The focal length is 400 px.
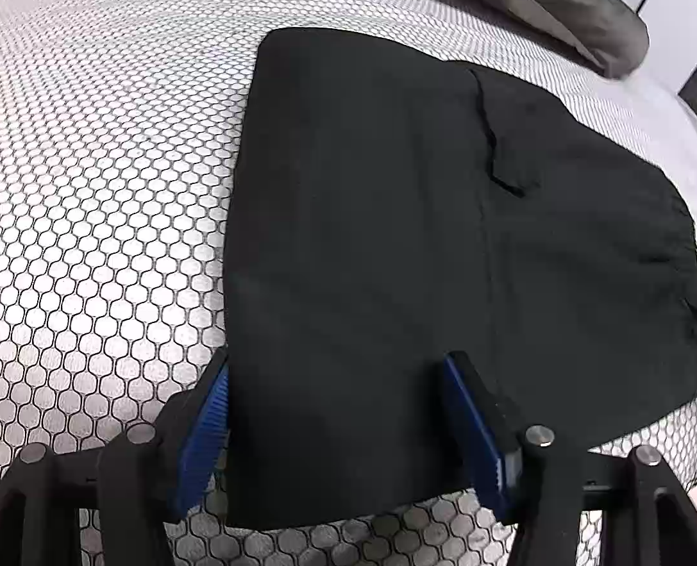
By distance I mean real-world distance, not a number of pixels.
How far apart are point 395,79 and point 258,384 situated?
18.7 cm

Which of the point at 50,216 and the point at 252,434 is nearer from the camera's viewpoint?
the point at 252,434

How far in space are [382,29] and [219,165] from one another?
305 mm

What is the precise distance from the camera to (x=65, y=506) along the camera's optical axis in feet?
0.191

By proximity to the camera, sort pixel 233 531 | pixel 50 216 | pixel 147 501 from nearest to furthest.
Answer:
1. pixel 147 501
2. pixel 233 531
3. pixel 50 216

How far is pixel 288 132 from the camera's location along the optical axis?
0.592ft

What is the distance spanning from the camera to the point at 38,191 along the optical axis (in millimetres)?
163

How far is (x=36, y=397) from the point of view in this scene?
0.116 m

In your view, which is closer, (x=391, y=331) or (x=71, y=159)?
(x=391, y=331)

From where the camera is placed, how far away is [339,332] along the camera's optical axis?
5.52 inches

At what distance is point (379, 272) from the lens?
156mm

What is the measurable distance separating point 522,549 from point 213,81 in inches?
11.92

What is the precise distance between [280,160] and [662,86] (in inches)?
46.86

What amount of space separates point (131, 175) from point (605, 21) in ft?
2.514

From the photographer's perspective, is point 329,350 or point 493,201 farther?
point 493,201

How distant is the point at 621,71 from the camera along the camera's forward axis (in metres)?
0.576

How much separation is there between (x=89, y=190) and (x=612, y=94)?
0.751 metres

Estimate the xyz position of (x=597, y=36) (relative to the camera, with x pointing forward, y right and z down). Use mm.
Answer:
(505, 448, -429)

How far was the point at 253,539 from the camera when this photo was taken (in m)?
0.117

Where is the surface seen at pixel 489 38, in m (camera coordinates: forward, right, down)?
(0.473, 0.207, -0.351)

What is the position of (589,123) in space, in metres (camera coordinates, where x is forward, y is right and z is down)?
(0.411, 0.309, -0.198)

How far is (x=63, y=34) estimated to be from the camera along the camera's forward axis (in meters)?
0.246

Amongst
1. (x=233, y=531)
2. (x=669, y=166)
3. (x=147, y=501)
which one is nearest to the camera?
(x=147, y=501)
